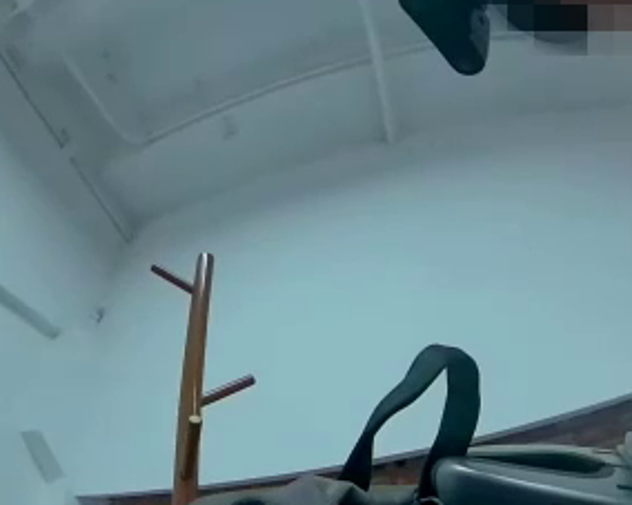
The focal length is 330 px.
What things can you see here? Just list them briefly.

Wooden peg stand, dark looped strap, dark smooth object, wall, ceiling

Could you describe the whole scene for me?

The camera looks up at a pale, bluish-white wall and a ceiling with pipes or beams running across it. A brown wooden stand with short pegs rises on the left, and a dark looped strap sticks up near the bottom beside a dark, smooth object. A dark shape pokes in from the top edge, next to a pixelated patch.

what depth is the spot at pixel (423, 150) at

1.788 meters.

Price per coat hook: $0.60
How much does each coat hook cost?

Each coat hook costs $0.60.

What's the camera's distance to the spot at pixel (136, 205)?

2.097 meters.

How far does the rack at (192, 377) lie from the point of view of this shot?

0.450 meters.

